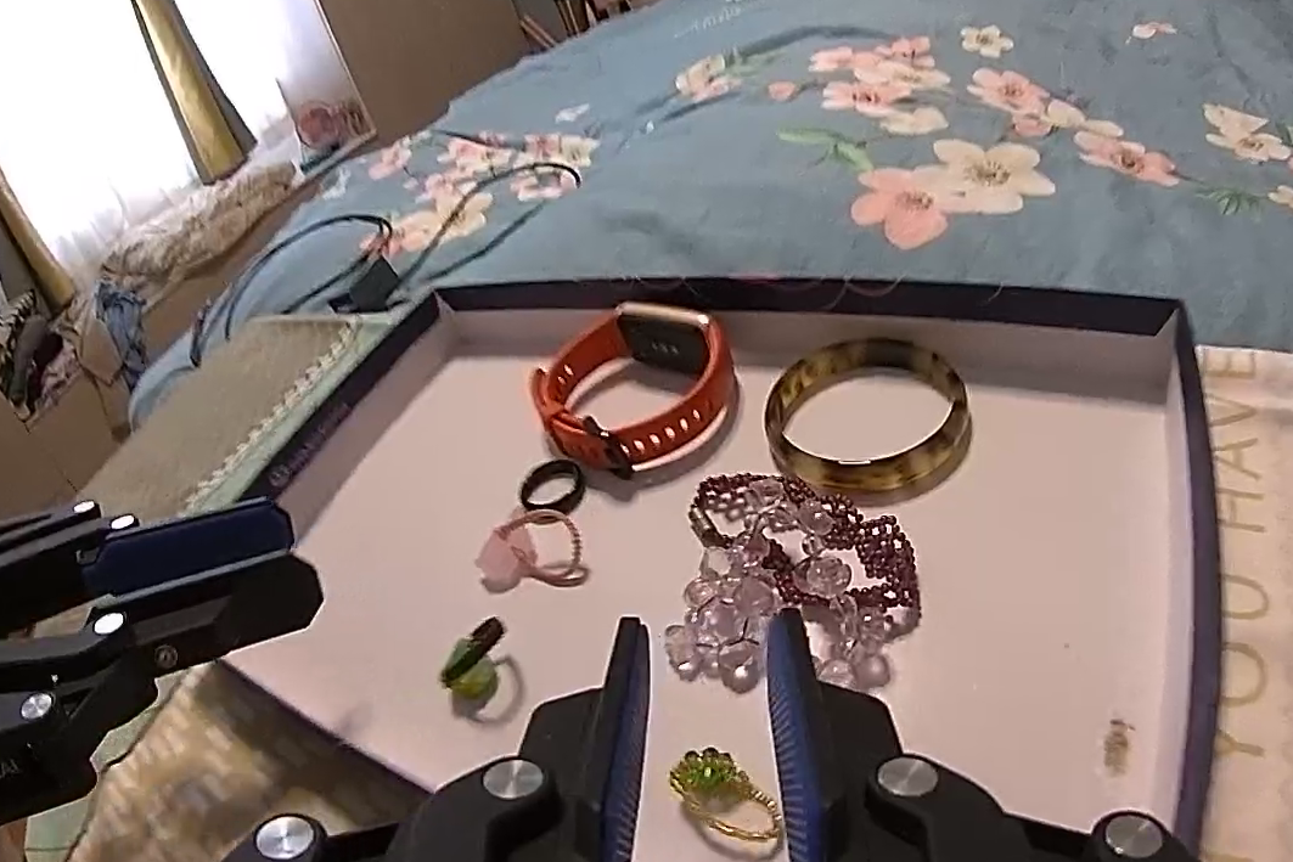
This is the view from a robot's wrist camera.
> Let's figure out how wide the orange smartwatch at (682, 342) is. No need to be exact.
Best guess: 7 cm.
> Estimate the distance between the camera and the orange smartwatch at (682, 342). No need to be exact.
Roughly 25 cm.
